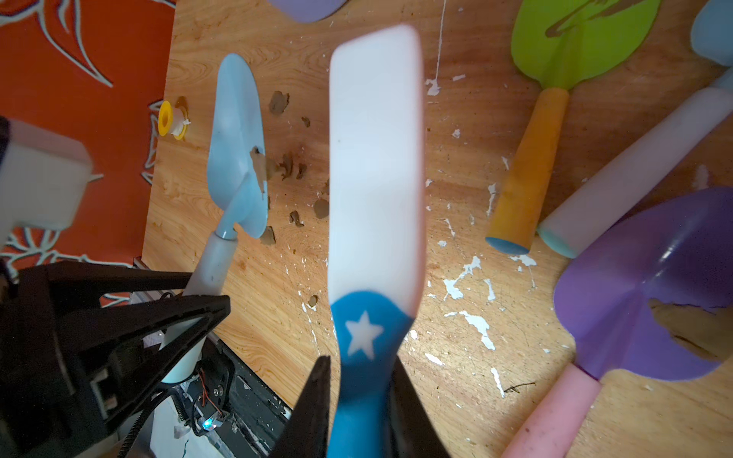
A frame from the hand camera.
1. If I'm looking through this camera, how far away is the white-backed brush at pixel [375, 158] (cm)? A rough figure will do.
7 centimeters.
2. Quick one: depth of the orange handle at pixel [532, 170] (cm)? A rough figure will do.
16 centimeters.
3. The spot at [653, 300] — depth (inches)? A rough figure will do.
6 inches.
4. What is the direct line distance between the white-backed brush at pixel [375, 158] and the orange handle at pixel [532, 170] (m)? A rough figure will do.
0.14 meters.
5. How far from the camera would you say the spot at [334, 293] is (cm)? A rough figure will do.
7 centimeters.
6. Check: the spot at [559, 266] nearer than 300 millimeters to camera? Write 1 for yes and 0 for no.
1
